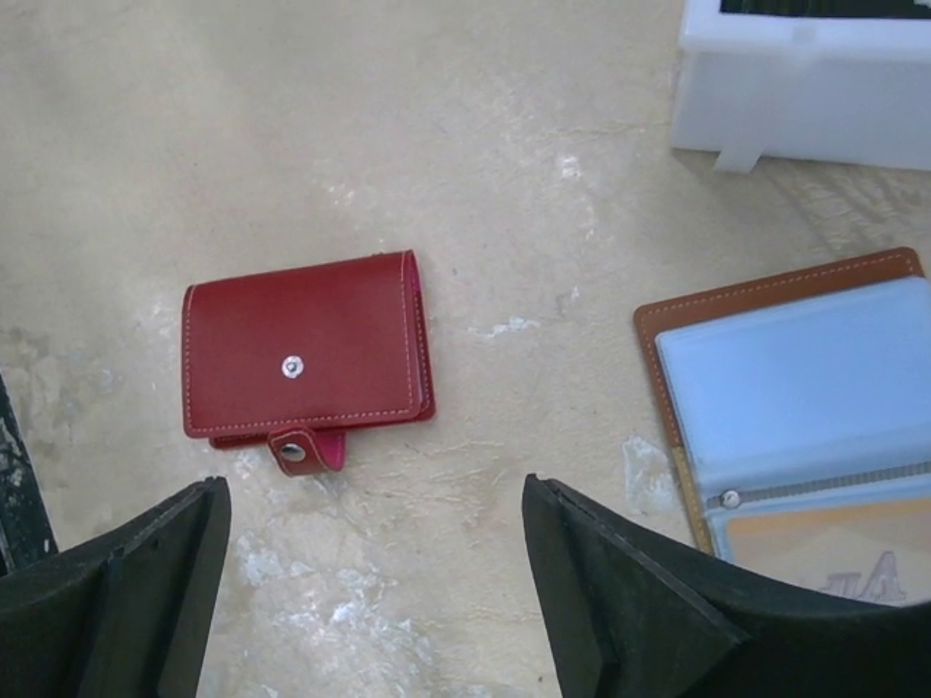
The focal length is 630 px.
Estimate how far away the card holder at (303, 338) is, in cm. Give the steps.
Physical size ~ 10.8 cm
Opposite edges: (183, 384), (428, 354)
Size in pixels = sqrt((428 - 183)**2 + (384 - 354)**2) = 247 px
Distance = focal length * physical size / size in pixels = 630 * 10.8 / 247 = 27.5 cm
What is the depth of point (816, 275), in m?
0.242
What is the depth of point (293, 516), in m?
0.273
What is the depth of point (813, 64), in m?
0.198
